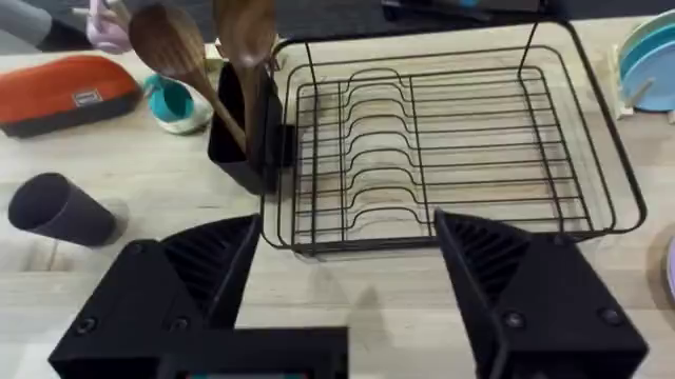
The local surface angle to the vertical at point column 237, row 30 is 40°.
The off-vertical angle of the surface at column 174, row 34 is 34°.
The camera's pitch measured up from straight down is 26°.
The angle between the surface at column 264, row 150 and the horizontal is 83°.
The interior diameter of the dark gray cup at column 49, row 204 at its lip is 67 mm.
